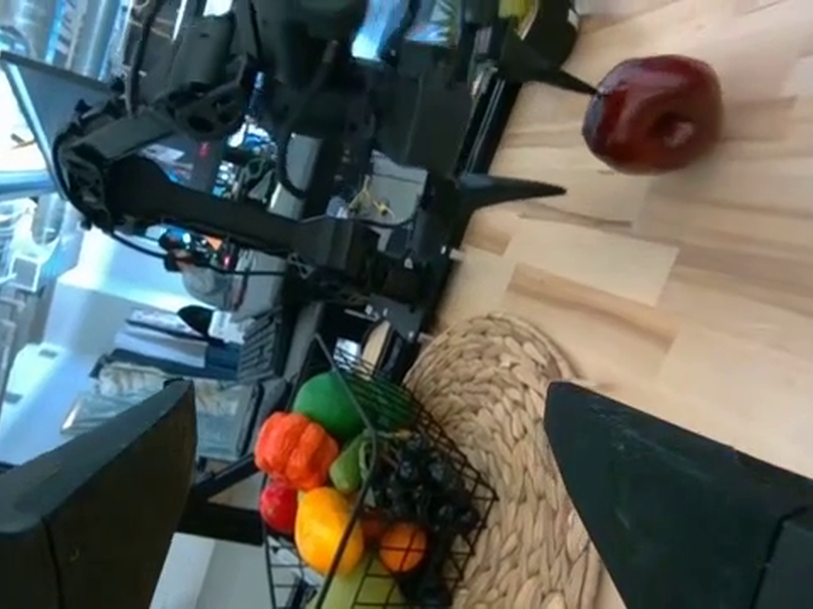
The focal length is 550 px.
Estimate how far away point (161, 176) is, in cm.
58.0
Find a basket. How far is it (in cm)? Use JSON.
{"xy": [424, 499], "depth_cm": 41.8}
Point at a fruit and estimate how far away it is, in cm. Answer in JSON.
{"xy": [295, 450], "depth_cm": 49.6}
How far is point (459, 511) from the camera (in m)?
0.44
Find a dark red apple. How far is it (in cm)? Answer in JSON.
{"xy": [654, 119], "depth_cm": 33.1}
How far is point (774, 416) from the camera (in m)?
0.28
